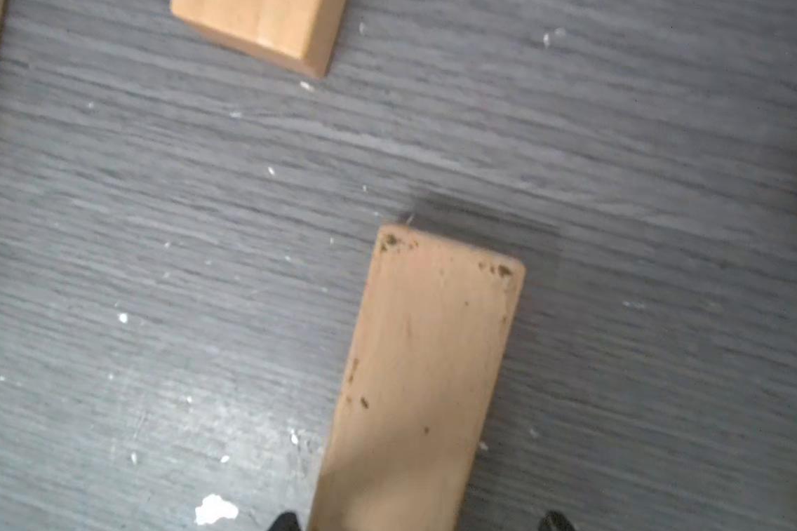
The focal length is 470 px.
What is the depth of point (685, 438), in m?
0.10
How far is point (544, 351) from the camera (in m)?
0.10
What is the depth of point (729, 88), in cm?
9.7
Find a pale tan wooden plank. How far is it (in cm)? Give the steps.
Position in the image: (441, 292)
Edge pixels: (329, 438), (468, 476)
Size in pixels = √((468 - 329)² + (476 - 438)²) = 144 px
Actual size ≈ 2.6 cm
Distance from the camera = focal length · actual size / size in pixels = 470 · 2.6 / 144 = 8.5 cm
